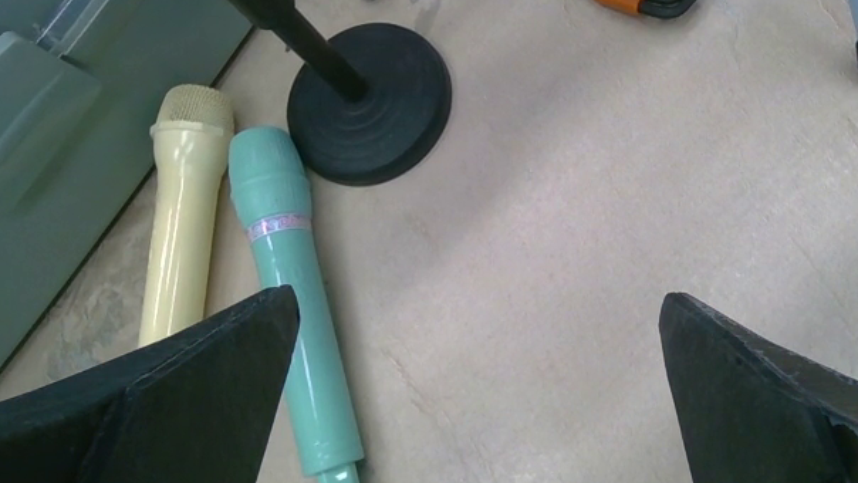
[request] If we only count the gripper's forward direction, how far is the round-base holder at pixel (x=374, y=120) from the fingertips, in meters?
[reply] The round-base holder at pixel (x=374, y=120): 0.206m.
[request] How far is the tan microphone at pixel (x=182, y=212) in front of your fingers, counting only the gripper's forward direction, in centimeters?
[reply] I'd say 16.1cm.
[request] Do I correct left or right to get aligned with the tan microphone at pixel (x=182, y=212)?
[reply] Left for the tan microphone at pixel (x=182, y=212).
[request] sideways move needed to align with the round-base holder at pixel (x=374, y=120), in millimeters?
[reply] 75mm to the left, roughly.
